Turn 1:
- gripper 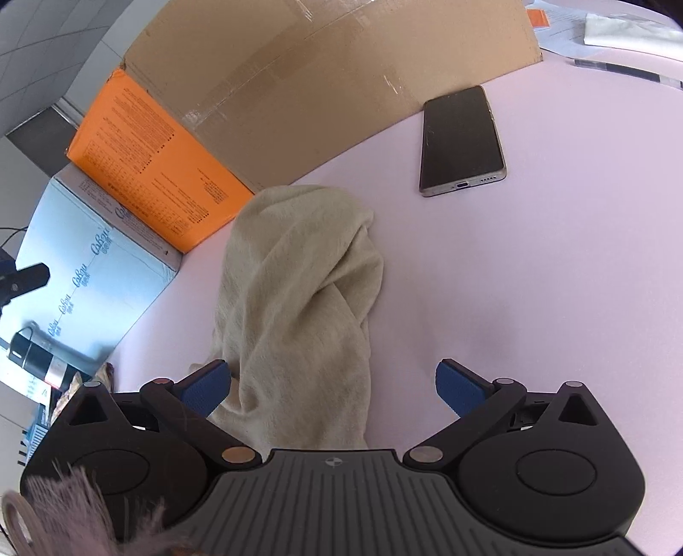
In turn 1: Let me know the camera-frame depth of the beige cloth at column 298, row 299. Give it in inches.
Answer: Approx. 7.5 inches
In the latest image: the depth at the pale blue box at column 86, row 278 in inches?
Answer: Approx. 17.0 inches
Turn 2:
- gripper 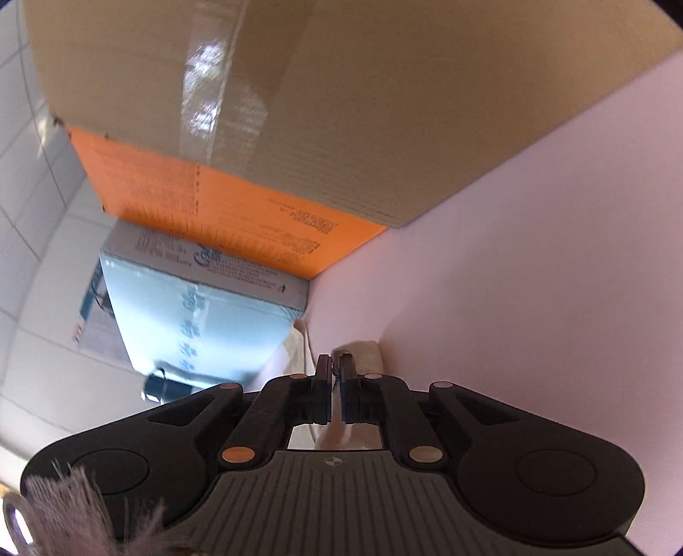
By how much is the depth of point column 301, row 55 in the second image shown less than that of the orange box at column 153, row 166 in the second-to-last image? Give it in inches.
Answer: 11.1 inches
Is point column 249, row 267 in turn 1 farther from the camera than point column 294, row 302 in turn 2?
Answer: No
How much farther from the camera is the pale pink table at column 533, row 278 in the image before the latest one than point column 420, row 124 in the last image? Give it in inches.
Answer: 1.0 inches
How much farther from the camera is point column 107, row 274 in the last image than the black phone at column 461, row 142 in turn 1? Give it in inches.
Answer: 4.2 inches
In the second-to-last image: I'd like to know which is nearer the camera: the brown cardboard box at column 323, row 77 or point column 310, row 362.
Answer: Point column 310, row 362
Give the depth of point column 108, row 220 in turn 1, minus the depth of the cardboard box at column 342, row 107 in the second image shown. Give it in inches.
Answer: 10.7 inches
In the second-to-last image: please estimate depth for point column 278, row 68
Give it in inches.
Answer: Approx. 10.8 inches
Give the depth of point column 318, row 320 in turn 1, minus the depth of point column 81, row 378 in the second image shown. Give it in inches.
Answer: -67.9 inches
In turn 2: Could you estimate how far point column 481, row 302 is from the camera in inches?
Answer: Approx. 5.3 inches
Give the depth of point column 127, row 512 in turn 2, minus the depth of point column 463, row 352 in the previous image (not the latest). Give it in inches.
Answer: -4.8 inches
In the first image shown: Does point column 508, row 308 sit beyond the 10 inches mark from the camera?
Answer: No
